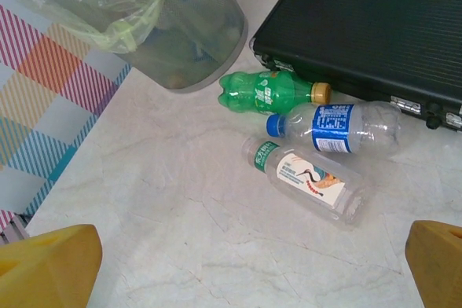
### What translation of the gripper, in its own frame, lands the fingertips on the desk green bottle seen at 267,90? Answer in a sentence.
It's 2.3 cm to the right, 6.8 cm down and 31.4 cm forward in the gripper's frame.

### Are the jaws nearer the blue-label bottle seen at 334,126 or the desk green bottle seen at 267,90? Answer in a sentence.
Weighing the blue-label bottle seen at 334,126 against the desk green bottle seen at 267,90, the one closer to the hand is the blue-label bottle.

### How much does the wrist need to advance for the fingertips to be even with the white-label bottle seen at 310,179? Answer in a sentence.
Depth-wise, along the approach, the white-label bottle seen at 310,179 lies in front of the fingers by 19.4 cm.

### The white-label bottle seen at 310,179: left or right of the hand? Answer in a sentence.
Aligning the TCP with the white-label bottle seen at 310,179 requires a shift to the right.

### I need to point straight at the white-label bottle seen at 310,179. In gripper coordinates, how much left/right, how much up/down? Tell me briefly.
Go 6.3 cm to the right and 12.1 cm down.

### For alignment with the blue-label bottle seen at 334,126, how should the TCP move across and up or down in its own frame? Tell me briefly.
It's 9.2 cm to the right and 8.0 cm down.

